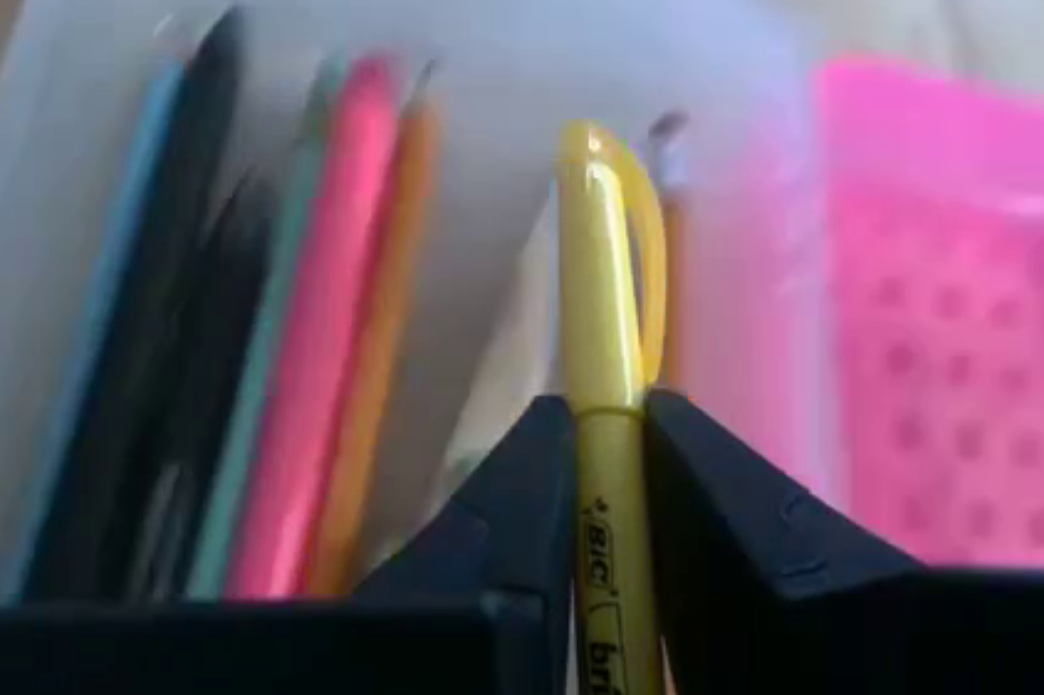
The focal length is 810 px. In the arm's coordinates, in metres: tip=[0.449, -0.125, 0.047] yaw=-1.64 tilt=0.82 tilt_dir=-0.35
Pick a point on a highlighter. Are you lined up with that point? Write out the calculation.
Highlighter: pixel (609, 411)
Going straight down, the gripper lands at: (511, 485)
Offset right in the picture ≈ -0.003 m
Offset up in the picture ≈ -0.001 m
Picture right, in the arm's axes = (cos(yaw), sin(yaw)) = (cos(-1.64), sin(-1.64)) = (-0.069, -0.998)
Picture up, in the arm's axes = (-sin(yaw), cos(yaw)) = (0.998, -0.069)
Move = offset right × picture right + offset up × picture up = -0.003 × (-0.069, -0.998) + (-0.001) × (0.998, -0.069) = (-0.001, 0.003) m
New position = tip + move = (0.449, -0.125) + (-0.001, 0.003) = (0.448, -0.122) m
Distance to move = √((-0.001)² + 0.003²) = 0.003 m
Lined up (within 0.02 m)? 0.003 < 0.02, so yes
